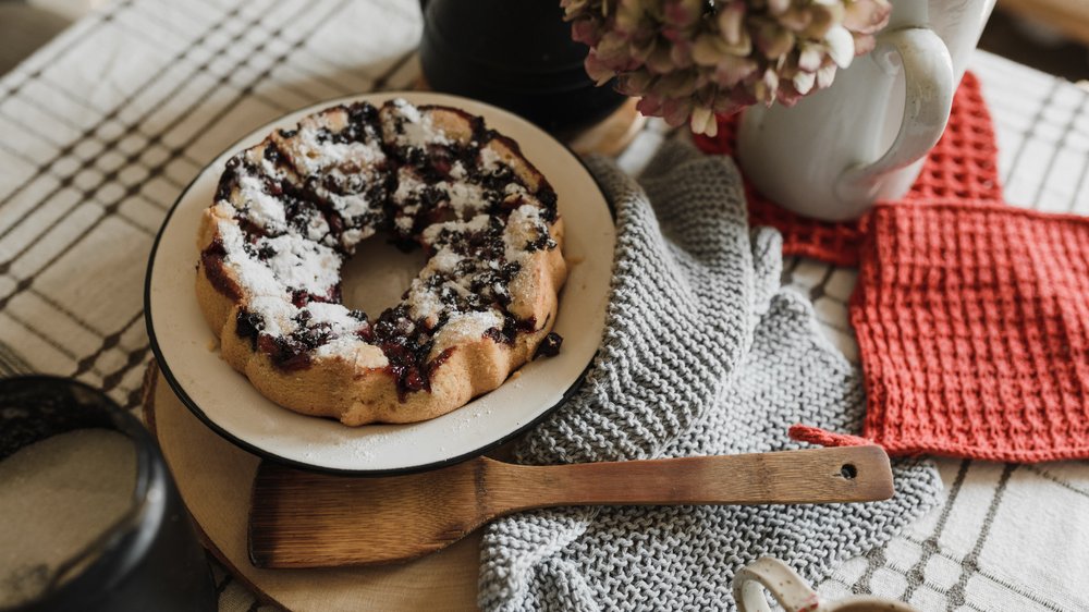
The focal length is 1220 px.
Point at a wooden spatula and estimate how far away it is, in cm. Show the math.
Location: (506, 490)
Edges: (249, 525), (885, 464)
Span in pixels = √((885 − 249)² + (525 − 464)²) = 639 px
Physical span ≈ 29.9 cm
Distance = focal length × physical span ÷ span in pixels = 1220 × 29.9 ÷ 639 = 57.1 cm
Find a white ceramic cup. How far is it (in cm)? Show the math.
Location: (797, 591)
Edges: (734, 580), (917, 611)
Span in pixels = √((917 − 734)² + (611 − 580)²) = 186 px
Physical span ≈ 7.6 cm
Distance = focal length × physical span ÷ span in pixels = 1220 × 7.6 ÷ 186 = 49.8 cm
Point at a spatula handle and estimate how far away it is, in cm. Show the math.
Location: (699, 479)
Edges: (490, 489), (889, 473)
Span in pixels = √((889 − 490)² + (489 − 473)²) = 399 px
Physical span ≈ 18.7 cm
Distance = focal length × physical span ÷ span in pixels = 1220 × 18.7 ÷ 399 = 57.2 cm
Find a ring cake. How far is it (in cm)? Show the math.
Location: (399, 200)
Edges: (199, 276), (559, 246)
Span in pixels = √((559 − 199)² + (276 − 246)²) = 361 px
Physical span ≈ 17.8 cm
Distance = focal length × physical span ÷ span in pixels = 1220 × 17.8 ÷ 361 = 60.2 cm
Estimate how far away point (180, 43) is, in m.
0.789
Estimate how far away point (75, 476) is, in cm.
49.8
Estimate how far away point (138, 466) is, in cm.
47.8
